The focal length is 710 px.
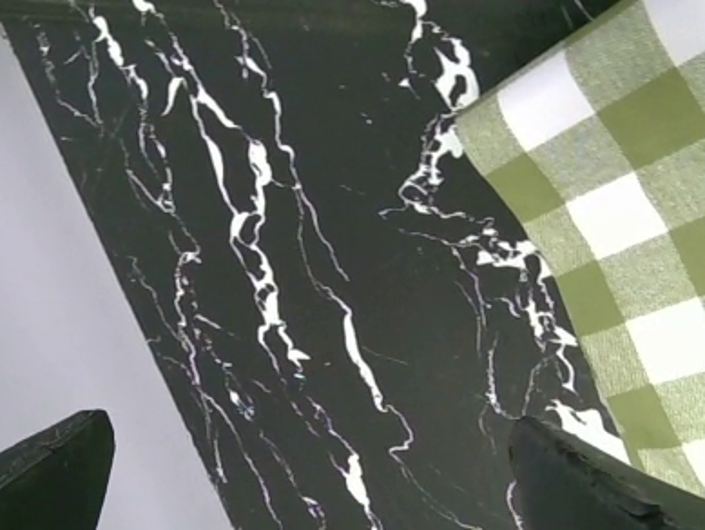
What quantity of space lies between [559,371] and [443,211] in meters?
0.077

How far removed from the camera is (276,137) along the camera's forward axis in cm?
32.8

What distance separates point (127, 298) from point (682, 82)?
31.6 cm

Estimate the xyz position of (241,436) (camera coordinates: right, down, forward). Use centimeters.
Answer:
(-6.2, 9.7, 38.9)

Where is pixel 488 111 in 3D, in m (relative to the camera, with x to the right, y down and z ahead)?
(0.045, -0.051, 0.245)

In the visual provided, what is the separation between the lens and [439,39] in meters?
0.274

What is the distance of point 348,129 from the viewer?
0.306 meters

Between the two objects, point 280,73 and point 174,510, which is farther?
point 174,510

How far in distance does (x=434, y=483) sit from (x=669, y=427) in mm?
111

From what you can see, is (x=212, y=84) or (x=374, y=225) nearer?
(x=374, y=225)

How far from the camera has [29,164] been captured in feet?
1.550

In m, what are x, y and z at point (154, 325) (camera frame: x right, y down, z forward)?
(-0.117, 0.036, 0.411)

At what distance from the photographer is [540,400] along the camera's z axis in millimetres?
281

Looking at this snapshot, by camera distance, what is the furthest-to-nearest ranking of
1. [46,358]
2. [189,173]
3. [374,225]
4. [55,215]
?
[55,215]
[46,358]
[189,173]
[374,225]

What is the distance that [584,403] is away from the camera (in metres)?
0.270

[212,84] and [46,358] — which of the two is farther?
[46,358]

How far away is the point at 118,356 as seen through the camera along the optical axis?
0.472m

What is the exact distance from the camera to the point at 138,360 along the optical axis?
1.544 feet

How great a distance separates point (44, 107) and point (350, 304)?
0.237 metres

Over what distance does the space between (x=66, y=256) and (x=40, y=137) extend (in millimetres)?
83

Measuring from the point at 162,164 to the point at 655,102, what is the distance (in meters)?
0.247

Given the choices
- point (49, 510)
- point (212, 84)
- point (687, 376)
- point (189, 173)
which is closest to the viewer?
point (49, 510)

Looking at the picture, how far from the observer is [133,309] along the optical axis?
1.373ft
